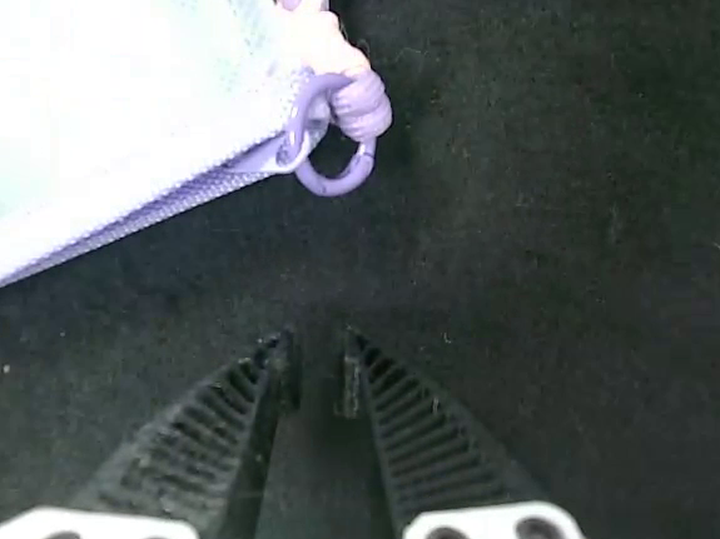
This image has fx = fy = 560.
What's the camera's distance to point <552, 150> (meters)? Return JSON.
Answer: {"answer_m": 0.151}
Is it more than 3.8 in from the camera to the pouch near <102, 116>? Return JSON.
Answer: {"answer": true}
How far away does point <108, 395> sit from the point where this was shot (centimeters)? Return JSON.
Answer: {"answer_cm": 14.5}
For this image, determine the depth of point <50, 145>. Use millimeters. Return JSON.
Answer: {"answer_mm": 140}
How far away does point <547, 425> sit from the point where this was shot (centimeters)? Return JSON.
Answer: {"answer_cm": 14.6}
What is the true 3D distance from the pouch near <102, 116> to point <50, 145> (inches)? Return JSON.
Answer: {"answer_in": 0.6}
